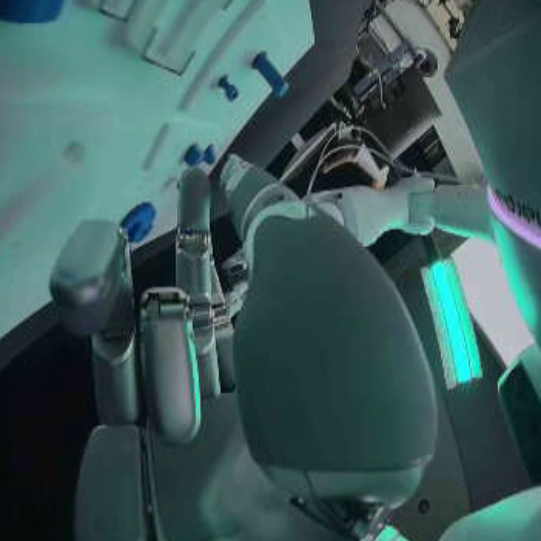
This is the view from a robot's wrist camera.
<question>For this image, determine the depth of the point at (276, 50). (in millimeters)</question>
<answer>195 mm</answer>
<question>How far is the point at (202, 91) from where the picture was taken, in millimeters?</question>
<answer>166 mm</answer>
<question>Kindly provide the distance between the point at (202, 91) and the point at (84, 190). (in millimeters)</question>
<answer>133 mm</answer>
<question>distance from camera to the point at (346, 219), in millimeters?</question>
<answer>388 mm</answer>
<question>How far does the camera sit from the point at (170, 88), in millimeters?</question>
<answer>135 mm</answer>
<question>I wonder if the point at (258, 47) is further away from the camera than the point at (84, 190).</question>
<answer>yes</answer>
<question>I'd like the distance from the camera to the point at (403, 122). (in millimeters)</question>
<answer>1172 mm</answer>
